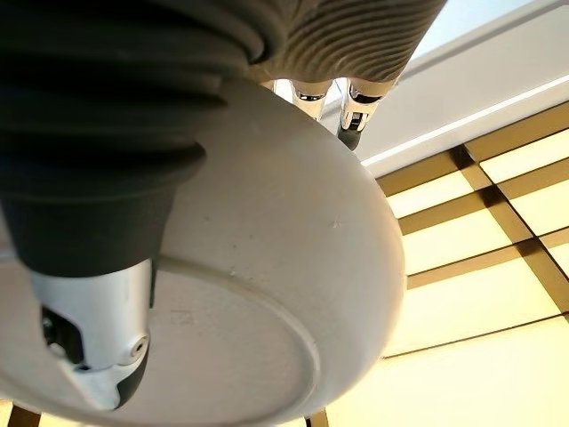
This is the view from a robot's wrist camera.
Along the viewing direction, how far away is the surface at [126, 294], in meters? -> The distance between the lens and the surface at [126, 294] is 0.076 meters.
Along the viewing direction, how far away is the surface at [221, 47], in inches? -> Looking through the camera, the surface at [221, 47] is about 2.1 inches away.
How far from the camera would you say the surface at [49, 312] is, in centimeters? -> The surface at [49, 312] lies at roughly 7.4 centimeters from the camera.
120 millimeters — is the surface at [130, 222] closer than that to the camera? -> Yes
